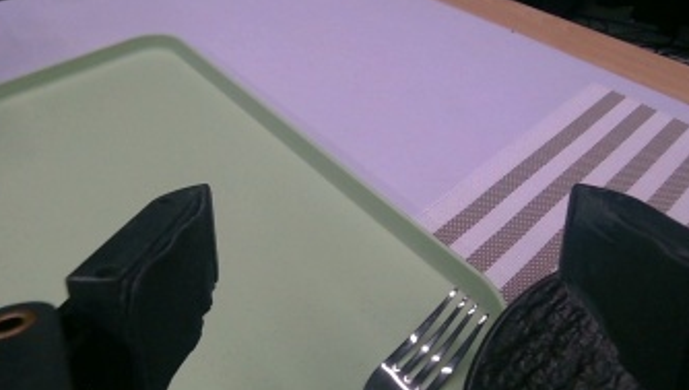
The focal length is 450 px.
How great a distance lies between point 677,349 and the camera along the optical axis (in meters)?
0.07

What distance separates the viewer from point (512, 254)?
0.23 meters

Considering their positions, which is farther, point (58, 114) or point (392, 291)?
point (58, 114)

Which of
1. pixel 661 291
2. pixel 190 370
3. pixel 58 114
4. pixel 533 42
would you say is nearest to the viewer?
pixel 661 291

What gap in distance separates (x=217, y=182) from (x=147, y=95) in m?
0.12

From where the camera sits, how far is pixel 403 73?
359 mm

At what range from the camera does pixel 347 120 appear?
318 mm

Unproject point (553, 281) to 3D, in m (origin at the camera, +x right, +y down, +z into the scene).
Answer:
(0.092, 0.038, 0.196)

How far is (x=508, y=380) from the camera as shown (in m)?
0.17

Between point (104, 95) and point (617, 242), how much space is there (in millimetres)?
361

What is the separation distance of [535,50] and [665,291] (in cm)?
36.3

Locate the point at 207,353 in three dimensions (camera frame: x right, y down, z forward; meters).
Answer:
(-0.061, 0.070, 0.201)

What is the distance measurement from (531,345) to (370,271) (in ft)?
0.27

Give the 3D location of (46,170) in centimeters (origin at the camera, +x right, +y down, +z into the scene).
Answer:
(-18.9, -1.6, 28.3)

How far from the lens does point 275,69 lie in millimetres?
368

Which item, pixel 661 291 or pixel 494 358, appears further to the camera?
pixel 494 358

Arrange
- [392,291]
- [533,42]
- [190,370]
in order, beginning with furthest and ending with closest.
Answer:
1. [533,42]
2. [392,291]
3. [190,370]

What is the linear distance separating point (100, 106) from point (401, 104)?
8.80 inches

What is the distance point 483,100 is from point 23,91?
35.3cm

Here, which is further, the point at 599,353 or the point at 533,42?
the point at 533,42

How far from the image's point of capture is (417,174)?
0.916 ft

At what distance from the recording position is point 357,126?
1.027 ft

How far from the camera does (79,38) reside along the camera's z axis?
41.1 cm
